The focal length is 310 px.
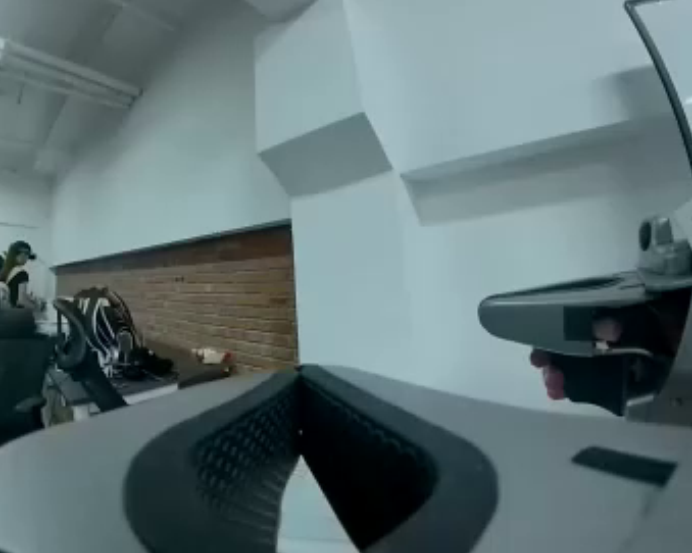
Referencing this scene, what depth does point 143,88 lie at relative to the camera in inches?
75.20

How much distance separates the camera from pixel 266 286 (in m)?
1.435

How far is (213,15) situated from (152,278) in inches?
77.22

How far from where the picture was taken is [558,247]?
0.855 metres

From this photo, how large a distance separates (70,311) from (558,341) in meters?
1.003

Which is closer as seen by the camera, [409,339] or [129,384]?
[409,339]

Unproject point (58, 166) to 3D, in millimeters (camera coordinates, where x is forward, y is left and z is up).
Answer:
(3266, 4397, 1552)

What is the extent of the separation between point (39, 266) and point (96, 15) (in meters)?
4.139

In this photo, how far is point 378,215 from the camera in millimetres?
931

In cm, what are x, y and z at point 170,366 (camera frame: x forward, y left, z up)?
(132.2, 81.5, -45.8)

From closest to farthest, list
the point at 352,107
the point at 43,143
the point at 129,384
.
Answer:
1. the point at 352,107
2. the point at 129,384
3. the point at 43,143

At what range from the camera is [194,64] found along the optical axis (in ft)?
5.008

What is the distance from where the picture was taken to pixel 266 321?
1446mm

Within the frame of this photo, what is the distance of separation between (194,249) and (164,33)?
70.98 inches

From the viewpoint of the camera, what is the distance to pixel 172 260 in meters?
1.874

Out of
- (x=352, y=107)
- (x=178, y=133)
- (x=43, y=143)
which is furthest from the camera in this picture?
(x=43, y=143)

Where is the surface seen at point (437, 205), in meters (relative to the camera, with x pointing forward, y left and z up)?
(1.027, -0.316, 0.235)

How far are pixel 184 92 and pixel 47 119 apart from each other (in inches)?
104.91

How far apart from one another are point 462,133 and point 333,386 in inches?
35.45

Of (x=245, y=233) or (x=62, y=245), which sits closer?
(x=245, y=233)

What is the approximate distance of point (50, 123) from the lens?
2373 mm

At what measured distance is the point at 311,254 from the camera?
3.487 feet

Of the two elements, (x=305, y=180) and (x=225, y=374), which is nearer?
(x=305, y=180)
